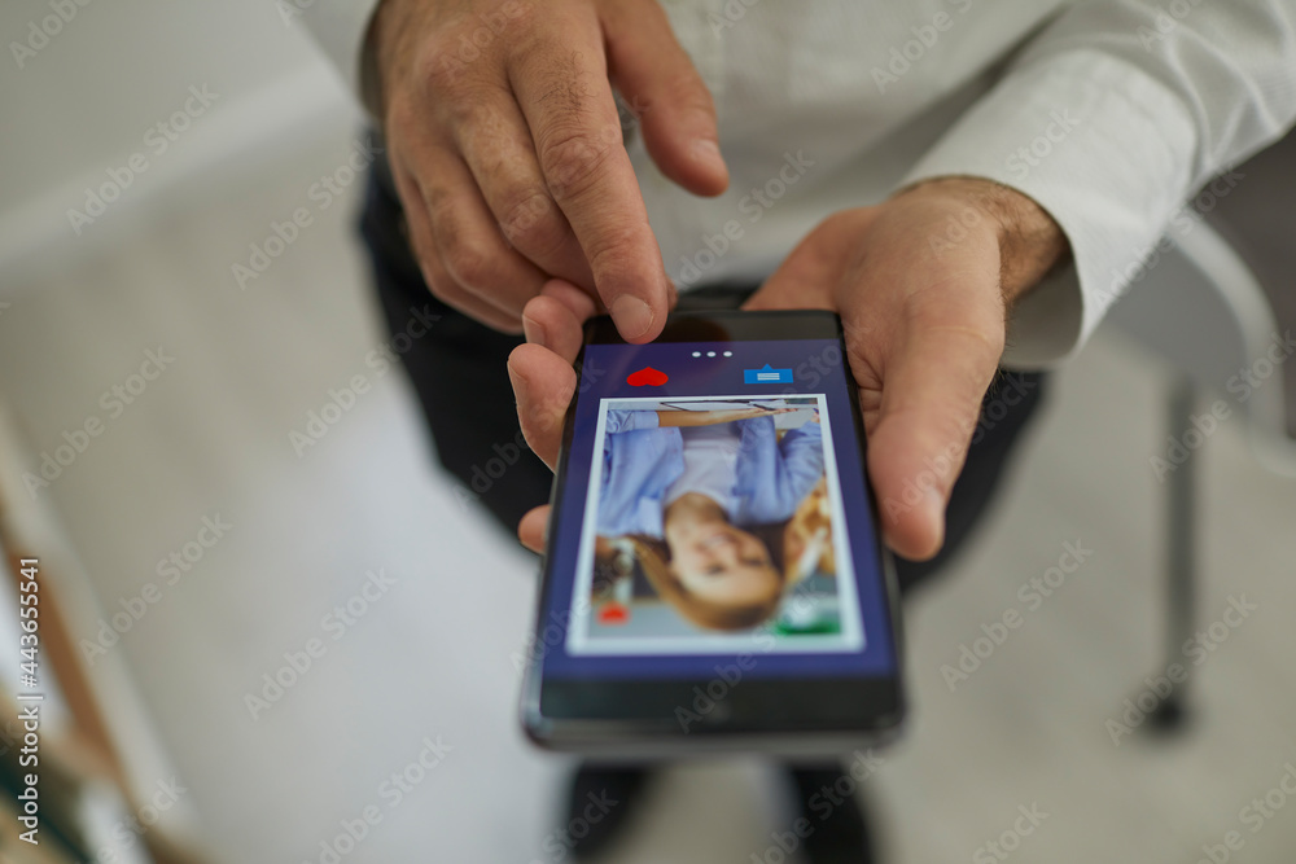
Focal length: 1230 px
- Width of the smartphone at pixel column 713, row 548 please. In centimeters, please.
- 8.1 cm wide.
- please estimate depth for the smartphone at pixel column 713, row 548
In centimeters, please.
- It's about 29.4 cm away.
